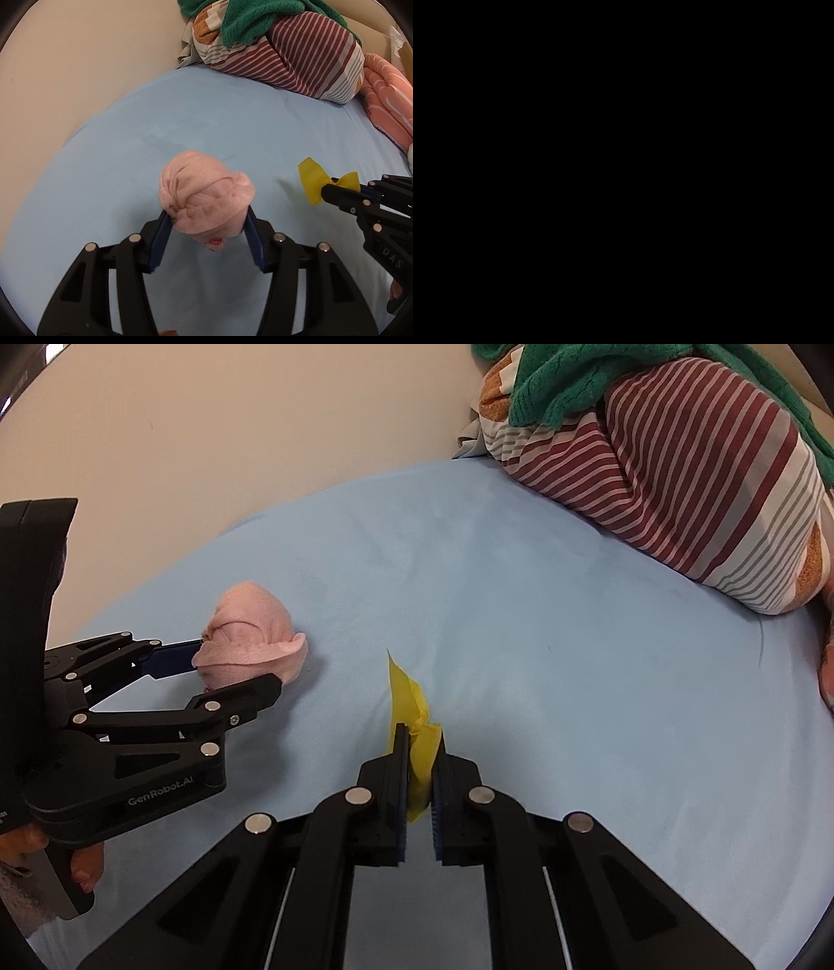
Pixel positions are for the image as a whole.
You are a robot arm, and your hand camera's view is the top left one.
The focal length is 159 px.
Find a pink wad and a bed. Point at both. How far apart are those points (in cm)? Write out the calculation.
Pink wad: at (205, 196), depth ≈ 9.5 cm
Bed: at (232, 124), depth ≈ 23.2 cm
Offset across the image ≈ 9.1 cm
Depth offset = 23.2 − 9.5 = 13.7 cm
Total distance = √(offset across the image² + depth offset²) = √(9.1² + 13.7²) = 16.4 cm
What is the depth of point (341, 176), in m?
0.17
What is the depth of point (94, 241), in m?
0.13
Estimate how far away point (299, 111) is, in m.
0.26
